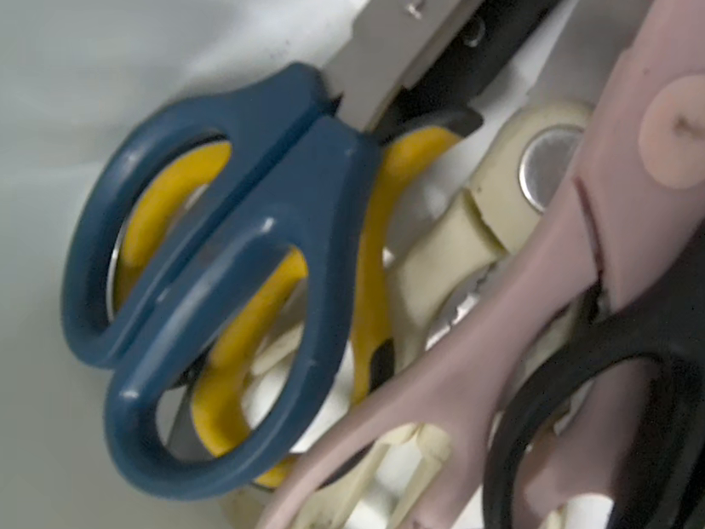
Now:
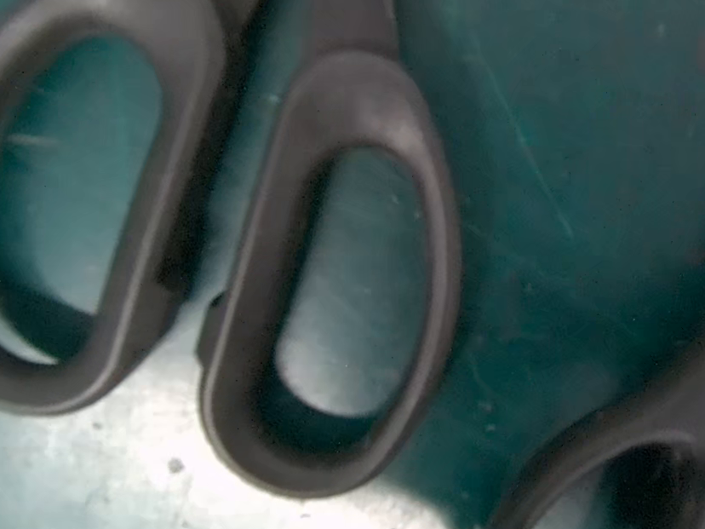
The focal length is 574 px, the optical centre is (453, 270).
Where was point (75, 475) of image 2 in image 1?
out of view
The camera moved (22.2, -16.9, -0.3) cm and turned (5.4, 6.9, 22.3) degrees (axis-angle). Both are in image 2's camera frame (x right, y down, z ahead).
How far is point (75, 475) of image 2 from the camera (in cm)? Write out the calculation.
In image 1: out of view, so can't triangulate
Estimated depth ≈ 10.0 cm
